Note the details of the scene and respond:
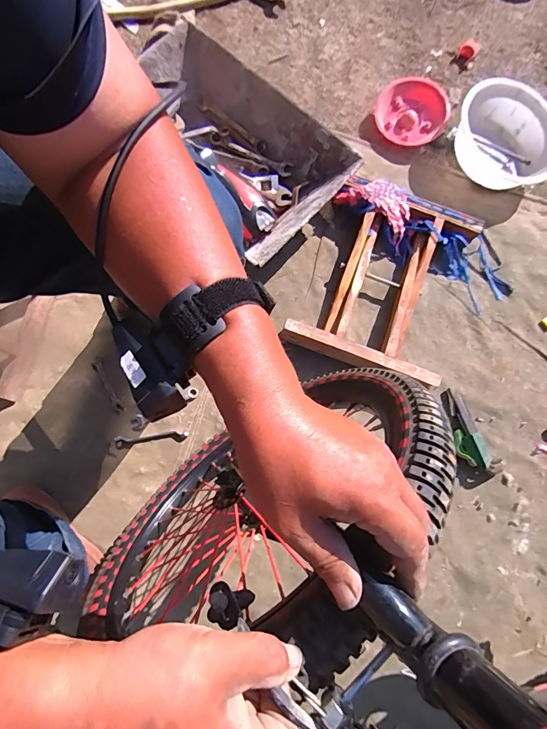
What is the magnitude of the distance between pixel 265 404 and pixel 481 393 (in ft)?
2.373

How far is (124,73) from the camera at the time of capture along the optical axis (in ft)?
0.751

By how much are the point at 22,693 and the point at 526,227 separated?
1126 millimetres

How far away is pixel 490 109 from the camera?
3.249 feet

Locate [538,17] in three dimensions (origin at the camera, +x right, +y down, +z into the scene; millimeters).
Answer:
(648, -849, 1101)

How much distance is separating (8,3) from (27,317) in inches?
26.95

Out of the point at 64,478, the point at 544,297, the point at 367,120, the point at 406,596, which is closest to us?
the point at 406,596

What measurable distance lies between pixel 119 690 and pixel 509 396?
85.4 centimetres

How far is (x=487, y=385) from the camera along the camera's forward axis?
82.2cm

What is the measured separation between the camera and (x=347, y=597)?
0.703 feet

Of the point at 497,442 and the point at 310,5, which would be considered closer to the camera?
the point at 497,442

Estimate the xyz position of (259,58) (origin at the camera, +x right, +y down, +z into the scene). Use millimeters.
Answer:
(-47, -767, 1053)

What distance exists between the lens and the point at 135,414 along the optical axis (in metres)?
0.726

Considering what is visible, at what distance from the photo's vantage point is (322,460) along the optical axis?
0.209 m

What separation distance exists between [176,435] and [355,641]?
0.541 meters

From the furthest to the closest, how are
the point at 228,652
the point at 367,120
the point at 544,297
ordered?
the point at 367,120 > the point at 544,297 > the point at 228,652

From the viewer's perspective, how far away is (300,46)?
105.1 centimetres

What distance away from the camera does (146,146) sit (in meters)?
0.249

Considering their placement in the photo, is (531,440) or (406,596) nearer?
(406,596)

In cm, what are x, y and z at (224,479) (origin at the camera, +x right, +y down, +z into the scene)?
(-6.4, 14.8, 46.9)

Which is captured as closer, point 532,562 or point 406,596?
point 406,596

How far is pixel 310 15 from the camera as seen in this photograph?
1088 mm

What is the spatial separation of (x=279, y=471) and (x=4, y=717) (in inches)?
6.78
